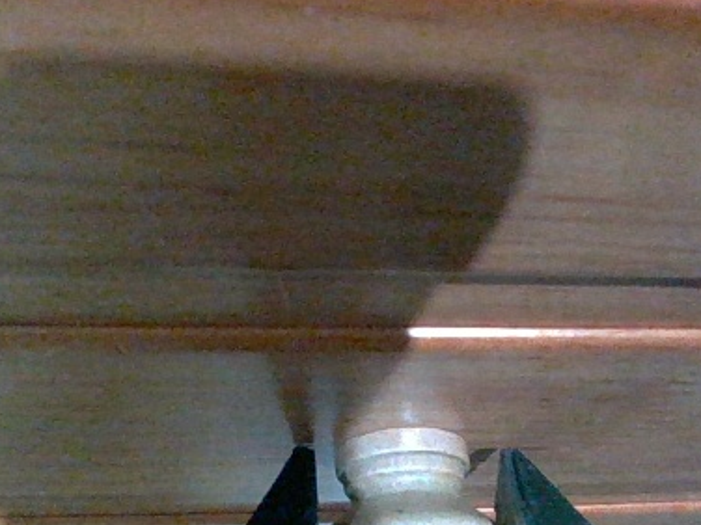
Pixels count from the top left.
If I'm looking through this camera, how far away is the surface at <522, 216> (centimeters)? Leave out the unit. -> 6.1
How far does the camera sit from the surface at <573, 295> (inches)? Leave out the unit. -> 2.8
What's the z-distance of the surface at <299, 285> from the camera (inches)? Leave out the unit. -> 2.7
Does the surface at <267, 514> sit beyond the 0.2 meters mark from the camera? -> No
